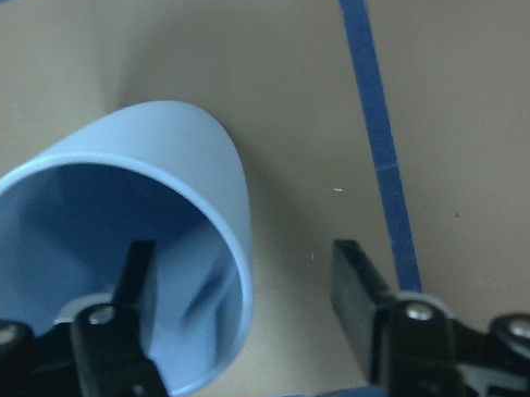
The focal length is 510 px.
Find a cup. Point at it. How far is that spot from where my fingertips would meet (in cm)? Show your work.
Where the fingertips would meet: at (245, 266), depth: about 15.9 cm
Cup: at (152, 172), depth: about 12.3 cm
Forward = object depth - fingertip depth = 12.3 - 15.9 = -3.6 cm
Right of the fingertips: about -2.5 cm
Down from the fingertips: about -3.1 cm
Straight-line distance = sqrt(forward^2 + right^2 + down^2) = sqrt((-3.6)^2 + (-2.5)^2 + (-3.1)^2) = 5.4 cm
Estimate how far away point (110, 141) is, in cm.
13.9
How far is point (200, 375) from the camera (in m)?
0.142
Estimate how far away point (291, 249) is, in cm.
24.1
